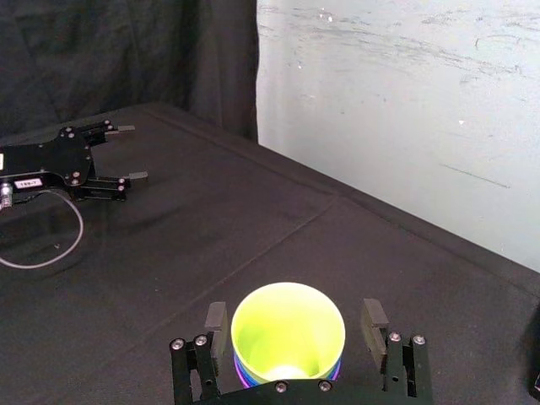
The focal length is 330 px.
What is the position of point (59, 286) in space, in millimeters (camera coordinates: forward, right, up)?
(344, -223, -82)

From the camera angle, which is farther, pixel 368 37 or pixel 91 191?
pixel 368 37

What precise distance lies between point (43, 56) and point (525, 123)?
862 mm

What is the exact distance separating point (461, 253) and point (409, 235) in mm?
59

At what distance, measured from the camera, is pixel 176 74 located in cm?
81.1

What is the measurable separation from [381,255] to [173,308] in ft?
0.762

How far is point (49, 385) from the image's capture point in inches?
10.29

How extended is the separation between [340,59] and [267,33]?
0.239 meters

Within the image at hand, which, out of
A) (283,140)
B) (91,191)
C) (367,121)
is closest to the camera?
(91,191)

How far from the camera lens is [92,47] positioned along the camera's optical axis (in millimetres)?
673

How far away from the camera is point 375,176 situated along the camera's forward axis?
0.778 m

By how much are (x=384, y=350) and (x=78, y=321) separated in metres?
0.285

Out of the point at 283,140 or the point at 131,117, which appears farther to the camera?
the point at 283,140

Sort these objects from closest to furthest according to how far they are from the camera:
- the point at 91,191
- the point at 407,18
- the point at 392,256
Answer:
the point at 91,191 < the point at 392,256 < the point at 407,18

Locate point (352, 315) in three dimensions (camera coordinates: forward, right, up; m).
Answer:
(0.313, 0.074, -0.102)

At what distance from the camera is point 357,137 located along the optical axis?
771 mm

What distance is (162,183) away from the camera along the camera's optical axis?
1.668 ft

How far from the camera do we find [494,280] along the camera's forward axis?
1.137 feet

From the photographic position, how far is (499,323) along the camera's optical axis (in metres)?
0.305

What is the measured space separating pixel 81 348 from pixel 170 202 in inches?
8.80

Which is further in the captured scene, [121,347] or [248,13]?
[248,13]

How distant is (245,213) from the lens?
447 millimetres

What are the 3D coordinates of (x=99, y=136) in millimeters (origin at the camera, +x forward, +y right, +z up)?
(380, -199, 82)
